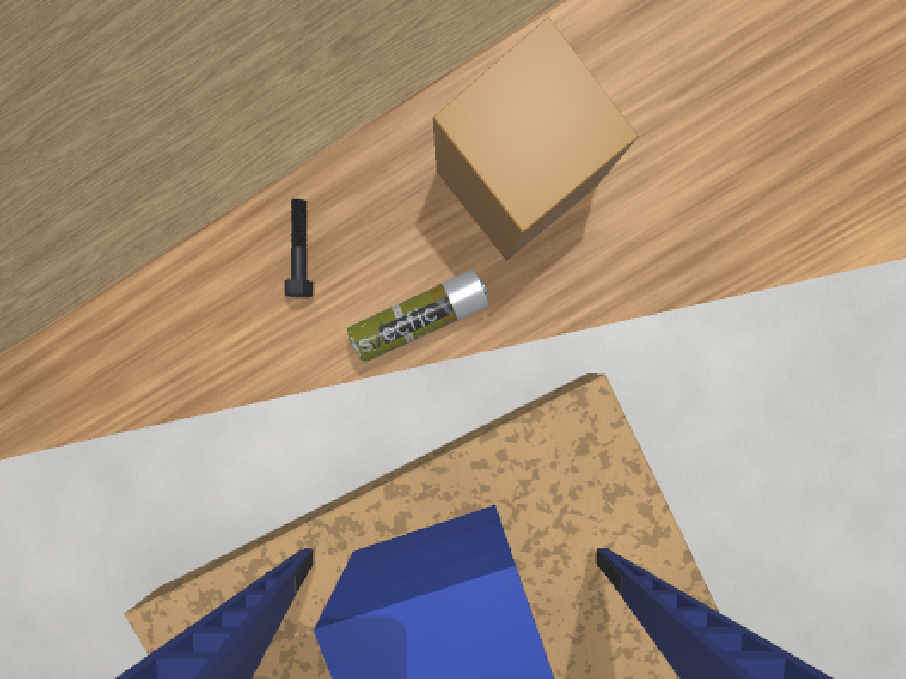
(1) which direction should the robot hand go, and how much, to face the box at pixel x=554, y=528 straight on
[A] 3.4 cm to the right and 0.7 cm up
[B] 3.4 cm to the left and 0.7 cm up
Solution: A
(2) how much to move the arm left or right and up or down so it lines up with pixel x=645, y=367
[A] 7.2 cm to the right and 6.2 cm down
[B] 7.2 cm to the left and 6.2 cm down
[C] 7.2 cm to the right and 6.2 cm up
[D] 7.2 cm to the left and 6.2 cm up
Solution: C
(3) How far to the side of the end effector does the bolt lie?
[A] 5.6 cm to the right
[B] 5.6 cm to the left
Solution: B
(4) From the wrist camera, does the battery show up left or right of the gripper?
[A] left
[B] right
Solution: A
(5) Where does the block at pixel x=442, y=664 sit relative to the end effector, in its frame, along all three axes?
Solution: 0.5 cm to the left, 1.0 cm down and 4.4 cm back.
